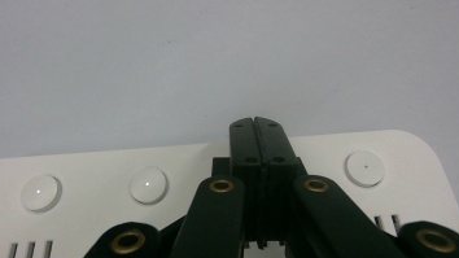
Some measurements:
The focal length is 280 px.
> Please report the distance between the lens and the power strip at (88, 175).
11.3 centimetres
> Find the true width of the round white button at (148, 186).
1.5 centimetres
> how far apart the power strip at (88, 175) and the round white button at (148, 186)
2.6 centimetres
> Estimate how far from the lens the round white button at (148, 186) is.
10.9 centimetres
